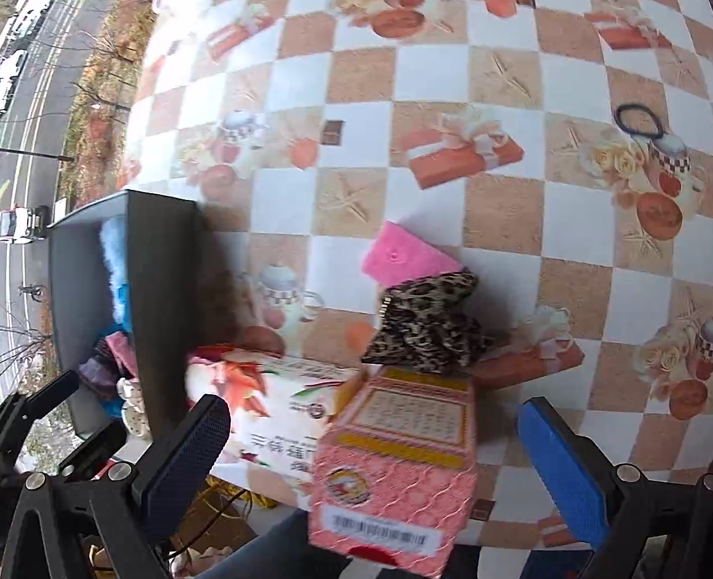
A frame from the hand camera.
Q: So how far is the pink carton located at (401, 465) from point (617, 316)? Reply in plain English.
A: ~0.220 meters
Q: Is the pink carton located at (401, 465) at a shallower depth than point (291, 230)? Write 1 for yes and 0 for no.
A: 1
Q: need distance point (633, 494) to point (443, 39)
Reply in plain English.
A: It's about 0.343 meters.
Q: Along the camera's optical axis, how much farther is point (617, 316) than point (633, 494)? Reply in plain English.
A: Approximately 0.177 meters.
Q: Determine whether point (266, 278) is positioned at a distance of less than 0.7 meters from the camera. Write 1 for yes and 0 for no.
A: 1
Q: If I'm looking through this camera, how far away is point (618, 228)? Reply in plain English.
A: 0.222 meters.
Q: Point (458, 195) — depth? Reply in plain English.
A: Roughly 0.264 meters.
